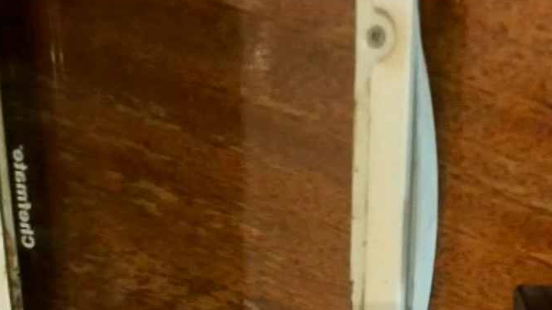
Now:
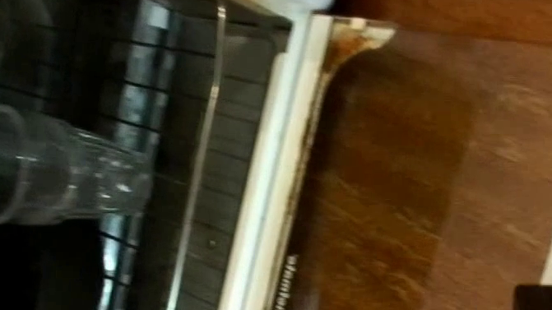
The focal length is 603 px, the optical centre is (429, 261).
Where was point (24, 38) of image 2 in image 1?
out of view
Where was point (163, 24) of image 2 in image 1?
out of view
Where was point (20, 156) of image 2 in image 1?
out of view
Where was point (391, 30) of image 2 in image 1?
out of view
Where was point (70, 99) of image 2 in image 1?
out of view
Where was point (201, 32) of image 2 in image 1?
out of view
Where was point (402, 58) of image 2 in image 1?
out of view
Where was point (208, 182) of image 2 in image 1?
out of view
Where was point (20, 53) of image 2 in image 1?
out of view
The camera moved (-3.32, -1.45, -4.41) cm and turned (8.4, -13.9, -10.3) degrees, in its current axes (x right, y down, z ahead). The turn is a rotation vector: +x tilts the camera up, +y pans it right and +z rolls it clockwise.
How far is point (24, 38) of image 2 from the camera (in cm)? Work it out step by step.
Same point in image 1: out of view, so can't triangulate
Depth by eye ≈ 37.8 cm
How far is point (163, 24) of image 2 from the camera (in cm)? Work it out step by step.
Same point in image 1: out of view, so can't triangulate
Depth by eye ≈ 33.8 cm
